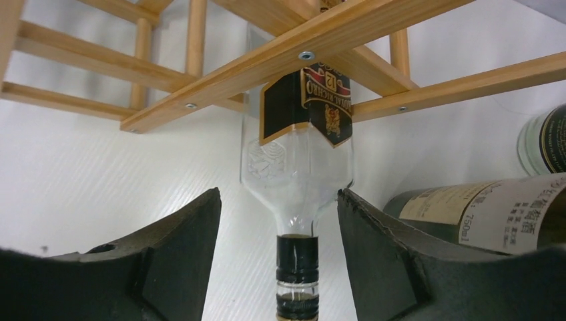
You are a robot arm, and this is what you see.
Operator: What's the range from the camera to the spot at (121, 166)?
Robot: about 281 millimetres
Operator: Quick one: depth of the spot at (199, 204)?
Robot: about 116 millimetres
Operator: Which sits in front relative to the camera, the spot at (259, 95) or the spot at (76, 55)?
Robot: the spot at (76, 55)
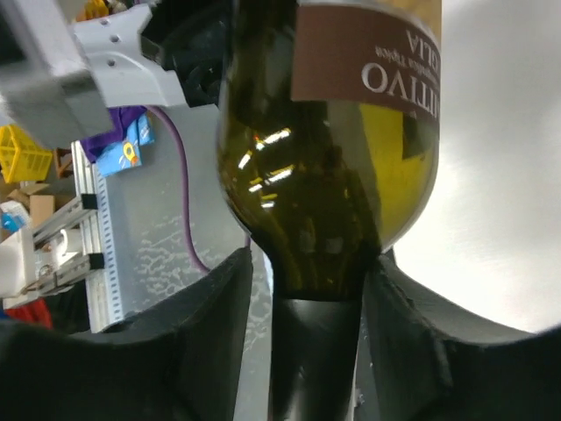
Operator: What's the range from the camera to the spot at (512, 241)?
Robot: about 268 millimetres
Operator: Quick one: depth of the spot at (347, 403)?
Robot: about 116 millimetres
Operator: Which sits in front relative to the camera, the spot at (522, 46) or the spot at (283, 336)?
Robot: the spot at (283, 336)
